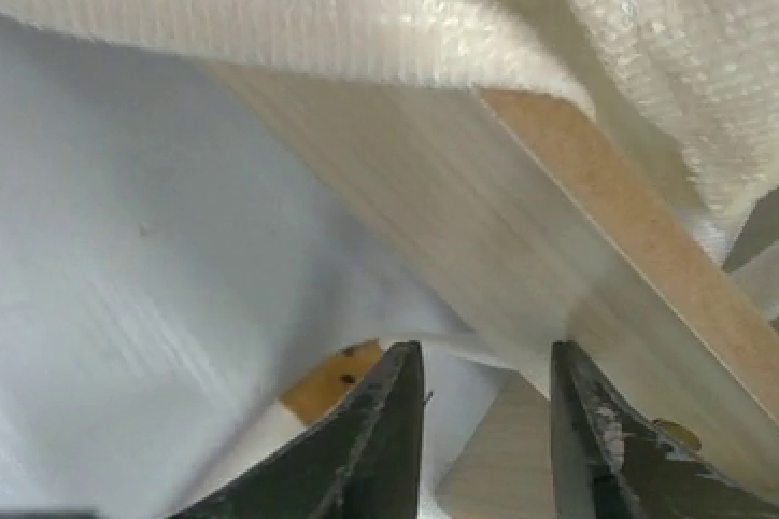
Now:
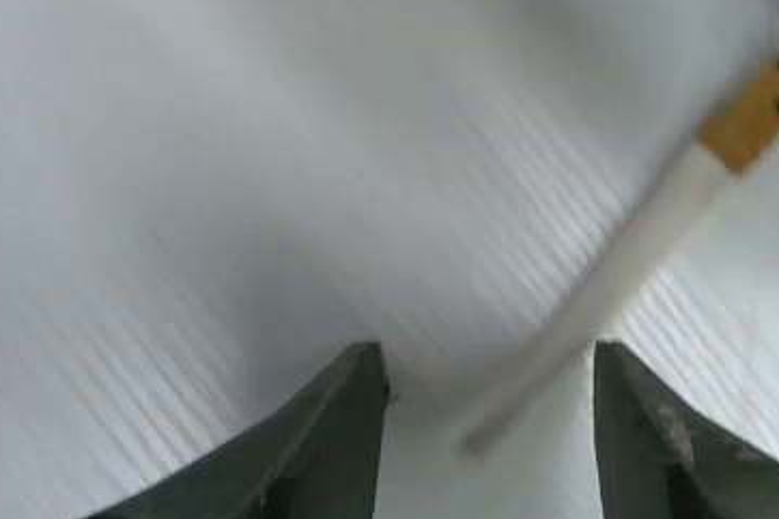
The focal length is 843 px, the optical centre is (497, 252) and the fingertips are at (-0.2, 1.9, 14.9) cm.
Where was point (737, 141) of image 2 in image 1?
[309, 401]
